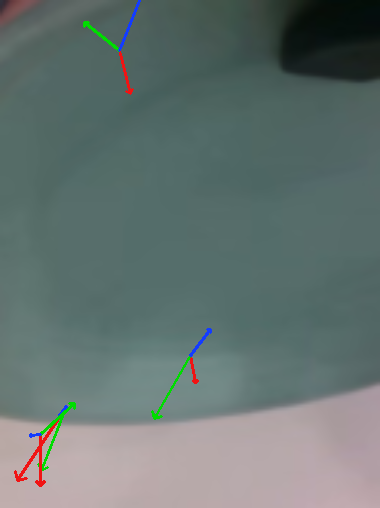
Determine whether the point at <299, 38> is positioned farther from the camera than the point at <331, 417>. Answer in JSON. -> {"value": false}
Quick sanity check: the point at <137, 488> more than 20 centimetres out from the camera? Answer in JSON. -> {"value": true}
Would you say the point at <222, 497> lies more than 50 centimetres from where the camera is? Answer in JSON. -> {"value": false}
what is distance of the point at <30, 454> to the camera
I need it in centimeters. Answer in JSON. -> {"value_cm": 33.1}
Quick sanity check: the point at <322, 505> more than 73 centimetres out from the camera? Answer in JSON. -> {"value": false}
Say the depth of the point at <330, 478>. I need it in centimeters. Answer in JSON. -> {"value_cm": 35.2}
